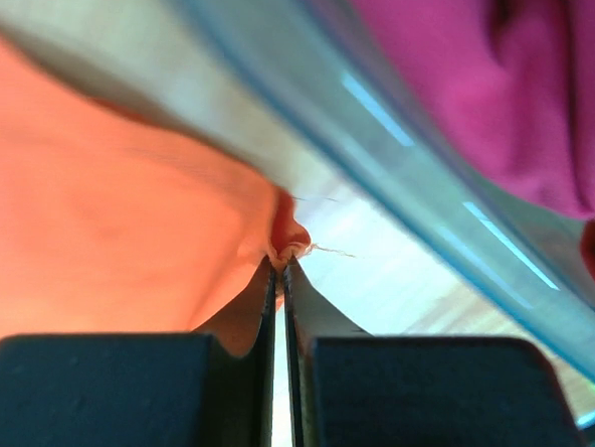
Query: distance camera the surface at (241, 364)
Options: 1.2 cm | 2.3 cm | 0.7 cm | 4.4 cm
Result: 4.4 cm
Query: closer to camera: the surface at (263, 50) or the surface at (40, 287)?
Options: the surface at (263, 50) | the surface at (40, 287)
Result: the surface at (263, 50)
Query: which is deeper the surface at (238, 137) or the surface at (589, 332)
Options: the surface at (238, 137) | the surface at (589, 332)
Result: the surface at (589, 332)
Query: What's the distance from my viewpoint to the surface at (288, 235)?
Options: 32.1 cm | 3.9 cm | 15.9 cm | 7.9 cm
Result: 15.9 cm
